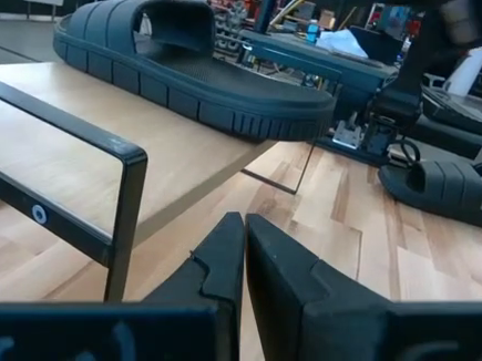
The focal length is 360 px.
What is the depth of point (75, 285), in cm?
27.6
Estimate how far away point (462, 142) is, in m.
0.789
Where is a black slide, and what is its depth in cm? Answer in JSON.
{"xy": [438, 187], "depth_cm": 52.2}
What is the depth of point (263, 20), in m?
1.029
